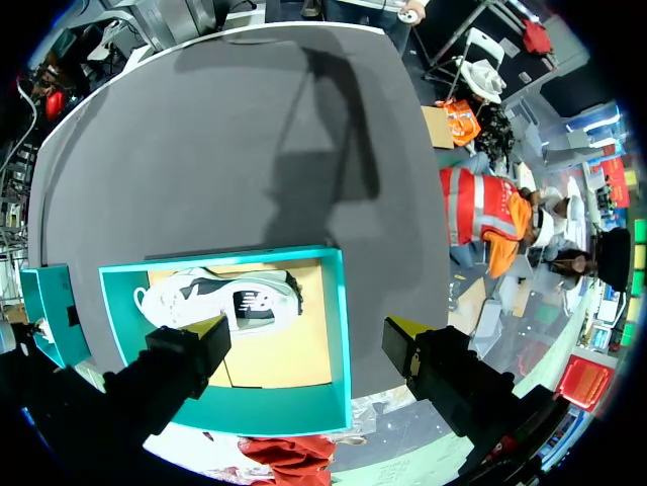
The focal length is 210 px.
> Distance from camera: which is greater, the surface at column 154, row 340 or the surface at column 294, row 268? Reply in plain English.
Farther: the surface at column 294, row 268
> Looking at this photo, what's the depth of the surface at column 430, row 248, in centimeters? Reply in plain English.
The depth is 40.5 cm.
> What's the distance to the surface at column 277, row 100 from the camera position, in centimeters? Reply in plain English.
Depth: 36.5 cm.
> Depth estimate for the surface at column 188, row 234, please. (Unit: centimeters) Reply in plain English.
35.1 cm.
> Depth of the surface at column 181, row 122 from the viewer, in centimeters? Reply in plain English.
The camera is 34.3 cm from the surface at column 181, row 122.
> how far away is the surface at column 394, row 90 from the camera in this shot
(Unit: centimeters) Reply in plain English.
39.4 cm, roughly.
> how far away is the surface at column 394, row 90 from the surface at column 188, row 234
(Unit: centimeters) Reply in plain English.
Just about 55.4 cm.
